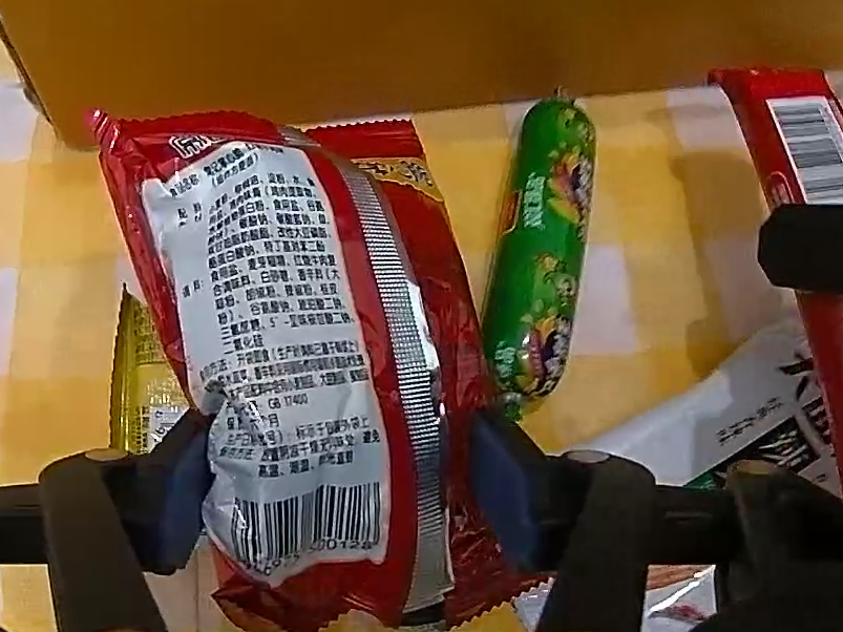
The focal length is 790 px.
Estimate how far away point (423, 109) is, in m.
0.227
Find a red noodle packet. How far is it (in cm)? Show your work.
Position in the image: (300, 277)
Edge pixels: (187, 392), (475, 315)
Size in pixels = sqrt((475 - 187)**2 + (392 - 315)**2) = 298 px
Actual size ~ 5.8 cm
Depth = focal length * actual size / size in pixels = 790 * 5.8 / 298 = 15.4 cm
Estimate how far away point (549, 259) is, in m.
0.191
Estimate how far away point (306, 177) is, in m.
0.149
